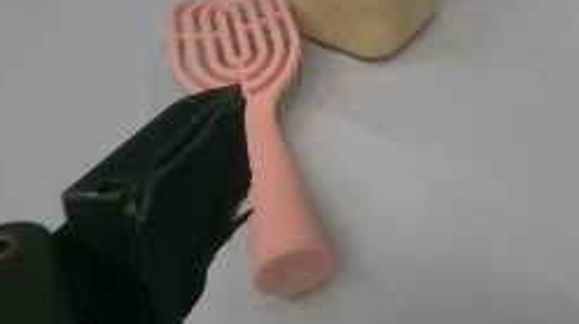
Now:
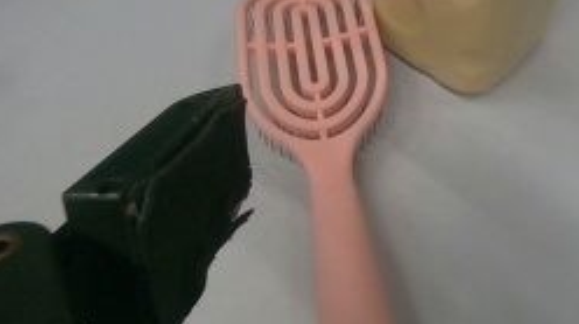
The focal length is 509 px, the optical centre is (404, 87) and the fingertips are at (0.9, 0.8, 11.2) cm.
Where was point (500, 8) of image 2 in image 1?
out of view
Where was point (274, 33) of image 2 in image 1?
[201, 27]
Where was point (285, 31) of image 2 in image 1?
[212, 24]
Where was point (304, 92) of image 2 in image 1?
[229, 64]
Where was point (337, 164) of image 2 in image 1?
[261, 112]
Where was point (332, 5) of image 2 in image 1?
[251, 2]
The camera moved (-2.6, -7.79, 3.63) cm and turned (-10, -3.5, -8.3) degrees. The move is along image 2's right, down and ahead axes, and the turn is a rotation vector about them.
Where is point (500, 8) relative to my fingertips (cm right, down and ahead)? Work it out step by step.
Match in image 1: out of view, so can't triangulate
Depth ≈ 22.2 cm
Right of the camera = (x − centre x) × depth / focal length = (500 − 404) × 22.2 / 509 = 4.2 cm
Down from the camera = (y − centre y) × depth / focal length = (8 − 87) × 22.2 / 509 = -3.4 cm
From the fingertips = (right, down, depth) − fingertips = (4.2, -3.4, 22.2) − (0.9, 0.8, 11.2) = (3.3, -4.2, 11.0) cm
Would closing now pinch that exact spot? no
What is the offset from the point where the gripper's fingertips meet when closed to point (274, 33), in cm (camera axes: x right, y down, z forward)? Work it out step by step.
Match in image 1: (201, 27)
Lens distortion: small
Corrected for the turn = (201, 27) rotated by (10, 3.5, 8.3) degrees = (246, -91)
Parallax in y = -91 − 33 = -124 px
Pixels from centre = -91 − 87 = -178 px
Depth = (focal length × move down − pixels from centre × move ahead) / parallax = (509 × (-7.79) − (-178) × 3.63) / (-124) = (-3965.11 − (-646.14)) / (-124) = -3318.97 / (-124) = 26.8 cm
Right of the camera = (x − centre x) × depth / focal length = (274 − 404) × 26.8 / 509 = -6.8 cm
Down from the camera = (y − centre y) × depth / focal length = (33 − 87) × 26.8 / 509 = -2.8 cm
From the fingertips = (right, down, depth) − fingertips = (-6.8, -2.8, 26.8) − (0.9, 0.8, 11.2) = (-7.7, -3.6, 15.6) cm
Would closing now pinch that exact spot? no
